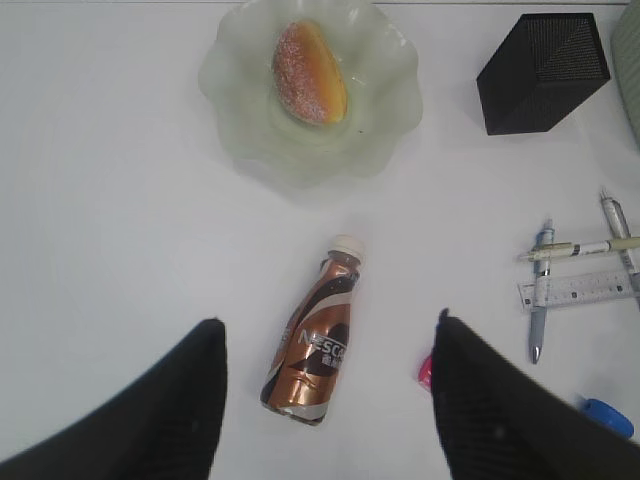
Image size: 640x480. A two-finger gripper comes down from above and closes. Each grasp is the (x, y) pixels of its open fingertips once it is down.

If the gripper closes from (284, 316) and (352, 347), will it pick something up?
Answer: Yes

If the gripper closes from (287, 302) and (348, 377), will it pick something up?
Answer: Yes

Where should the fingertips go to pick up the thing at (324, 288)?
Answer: [[281, 308], [360, 336]]

